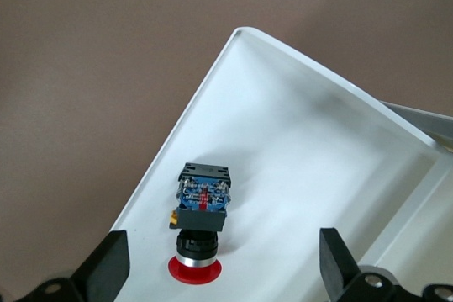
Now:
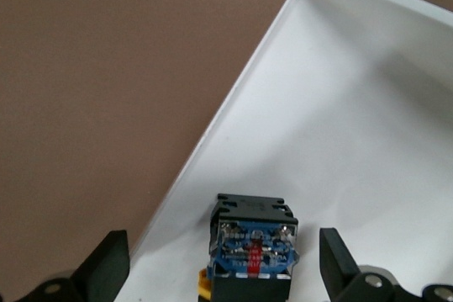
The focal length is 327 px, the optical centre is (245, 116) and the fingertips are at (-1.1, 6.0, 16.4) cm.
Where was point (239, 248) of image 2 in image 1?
[194, 193]
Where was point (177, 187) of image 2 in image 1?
[159, 158]
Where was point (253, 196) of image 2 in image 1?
[208, 165]
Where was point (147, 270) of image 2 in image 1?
[139, 211]
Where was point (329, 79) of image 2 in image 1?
[260, 94]
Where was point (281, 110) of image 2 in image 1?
[226, 111]
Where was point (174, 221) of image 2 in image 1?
[157, 180]
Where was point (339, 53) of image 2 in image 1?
[266, 77]
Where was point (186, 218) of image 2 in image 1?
[165, 178]
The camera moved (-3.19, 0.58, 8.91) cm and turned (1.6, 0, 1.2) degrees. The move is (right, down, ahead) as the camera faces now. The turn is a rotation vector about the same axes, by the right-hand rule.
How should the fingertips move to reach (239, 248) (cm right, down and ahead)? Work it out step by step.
Same point in image 1: (194, 193)
Lens distortion: small
Corrected for the turn = (194, 193) rotated by (-1.6, 0, -1.2) degrees = (195, 204)
Parallax in x = 195 − 239 = -44 px
Pixels from centre = 195 − 245 = -50 px
Depth = (focal length × move right − pixels from centre × move ahead) / parallax = (327 × (-3.19) − (-50) × 8.91) / (-44) = (-1043.13 − (-445.5)) / (-44) = -597.63 / (-44) = 13.6 cm
Right of the camera = (x − centre x) × depth / focal length = (239 − 245) × 13.6 / 327 = -0.2 cm
Down from the camera = (y − centre y) × depth / focal length = (248 − 116) × 13.6 / 327 = 5.5 cm
From the fingertips = (right, down, depth) − fingertips = (-0.2, 5.5, 13.6) − (-1.1, 6.0, 16.4) = (0.9, -0.5, -2.8) cm
Would the fingertips close on that exact spot? maybe
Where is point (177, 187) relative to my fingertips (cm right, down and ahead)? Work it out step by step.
Same point in image 1: (159, 158)
Lens distortion: small
Corrected for the turn = (159, 158) rotated by (-1.6, 0, -1.2) degrees = (160, 169)
Parallax in y = 169 − 187 = -18 px
Pixels from centre = 169 − 116 = 53 px
Depth = (focal length × move down − pixels from centre × move ahead) / parallax = (327 × 0.58 − 53 × 8.91) / (-18) = (189.66 − 472.23) / (-18) = -282.57 / (-18) = 15.7 cm
Right of the camera = (x − centre x) × depth / focal length = (177 − 245) × 15.7 / 327 = -3.3 cm
Down from the camera = (y − centre y) × depth / focal length = (187 − 116) × 15.7 / 327 = 3.4 cm
From the fingertips = (right, down, depth) − fingertips = (-3.3, 3.4, 15.7) − (-1.1, 6.0, 16.4) = (-2.2, -2.6, -0.7) cm
Would the fingertips close on that exact spot? no
